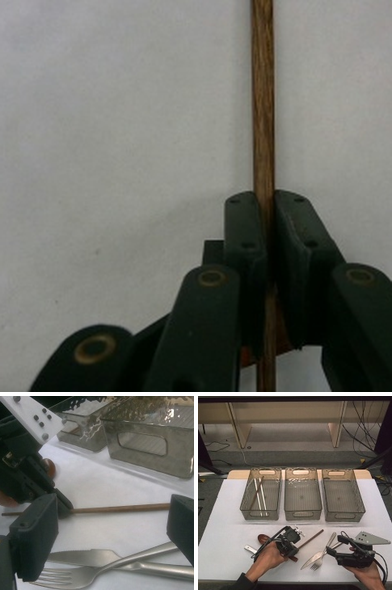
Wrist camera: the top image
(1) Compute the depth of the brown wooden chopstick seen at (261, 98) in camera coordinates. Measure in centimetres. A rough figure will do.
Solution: 11
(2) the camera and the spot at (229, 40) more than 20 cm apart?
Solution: no
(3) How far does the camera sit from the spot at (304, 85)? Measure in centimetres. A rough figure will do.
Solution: 11
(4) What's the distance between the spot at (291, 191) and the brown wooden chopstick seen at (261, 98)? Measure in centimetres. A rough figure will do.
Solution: 3
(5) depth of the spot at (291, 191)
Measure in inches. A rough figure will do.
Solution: 4
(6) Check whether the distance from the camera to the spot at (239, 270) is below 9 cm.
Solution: yes
